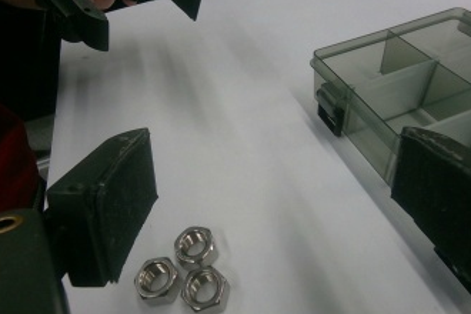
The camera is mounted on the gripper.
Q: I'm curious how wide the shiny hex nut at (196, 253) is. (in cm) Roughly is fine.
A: about 2 centimetres
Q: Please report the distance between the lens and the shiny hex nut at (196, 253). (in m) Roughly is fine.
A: about 0.18 metres
